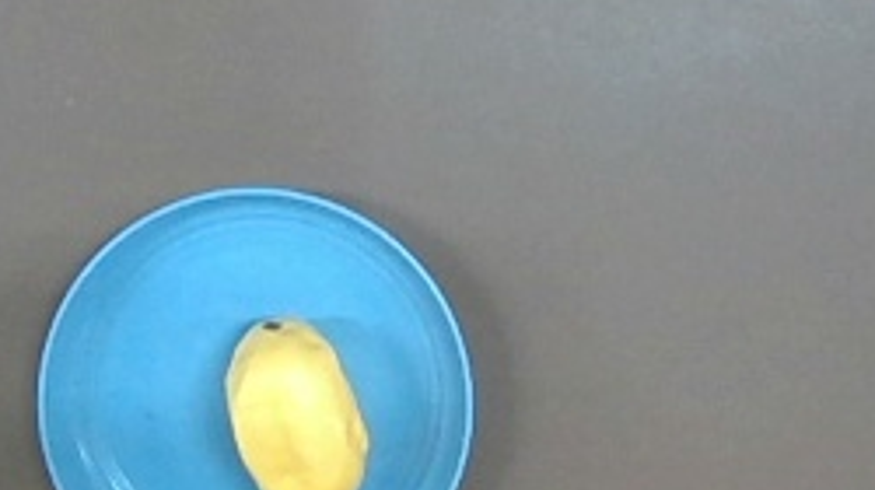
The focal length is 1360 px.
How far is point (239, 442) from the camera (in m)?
0.583
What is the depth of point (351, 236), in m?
0.613
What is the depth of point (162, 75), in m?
0.627
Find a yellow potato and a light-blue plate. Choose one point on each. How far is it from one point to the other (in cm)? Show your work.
Yellow potato: at (299, 428), depth ≈ 57.1 cm
Light-blue plate: at (134, 435), depth ≈ 62.7 cm
Difference across the image ≈ 8.5 cm
Depth difference = 62.7 - 57.1 = 5.6 cm
Distance = sqrt(difference across the image^2 + depth difference^2) = sqrt(8.5^2 + 5.6^2) = 10.2 cm
